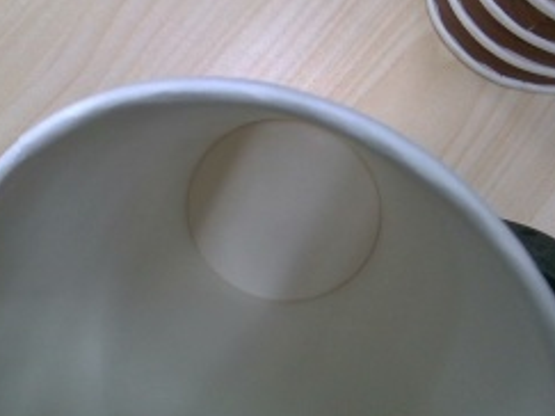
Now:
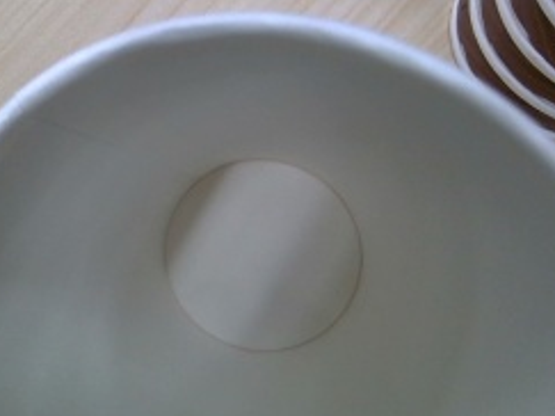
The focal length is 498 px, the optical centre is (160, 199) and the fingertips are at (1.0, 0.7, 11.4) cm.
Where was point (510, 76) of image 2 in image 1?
[476, 29]
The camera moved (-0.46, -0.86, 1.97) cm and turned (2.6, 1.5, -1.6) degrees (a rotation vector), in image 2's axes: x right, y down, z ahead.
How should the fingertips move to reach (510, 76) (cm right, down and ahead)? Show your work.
Match in image 1: (476, 29)
Lens distortion: small
With the camera's turn undone = (476, 29) rotated by (-2.6, -1.5, 1.6) degrees = (458, 65)
Shift in x = 458 - 510 = -52 px
Pixels from centre = 458 - 160 = 298 px
Depth = (focal length * move right - pixels from centre * move ahead) / shift = (498 * (-0.46) - 298 * 1.97) / (-52) = (-229.08 - 587.06) / (-52) = -816.14 / (-52) = 15.7 cm
Right of the camera ~ 11.2 cm
Down from the camera ~ -3.9 cm
From the fingertips = (right, down, depth) - fingertips = (11.2, -3.9, 15.7) - (1.0, 0.7, 11.4) = (10.2, -4.6, 4.3) cm
Between the fingers? no
